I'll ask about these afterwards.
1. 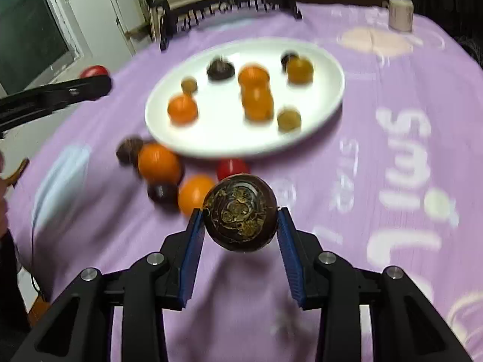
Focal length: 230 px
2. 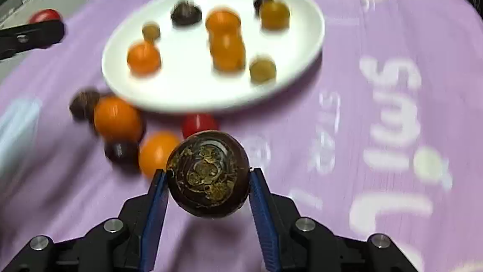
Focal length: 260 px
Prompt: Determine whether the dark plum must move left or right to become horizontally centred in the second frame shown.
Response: right

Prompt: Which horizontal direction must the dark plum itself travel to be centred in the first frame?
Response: right

